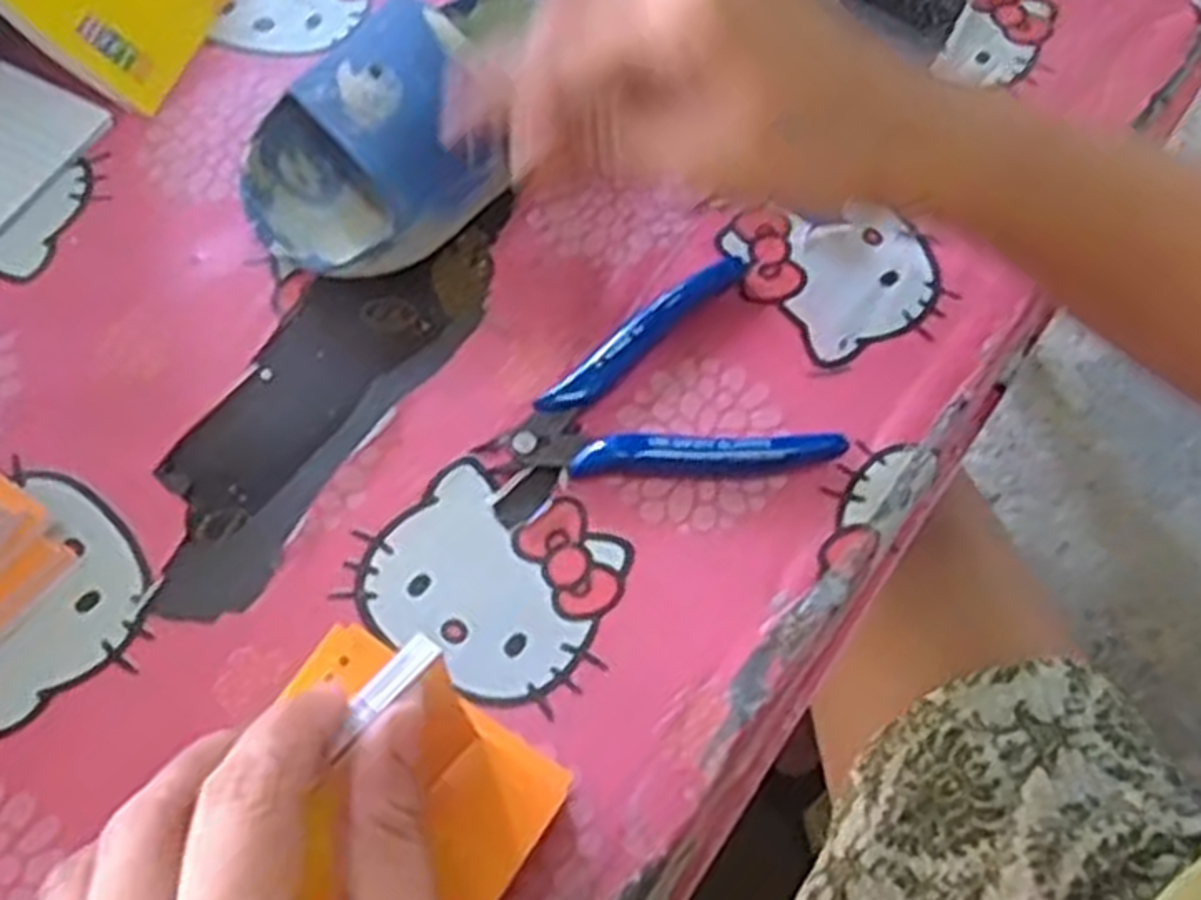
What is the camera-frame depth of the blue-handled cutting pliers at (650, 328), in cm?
41.3
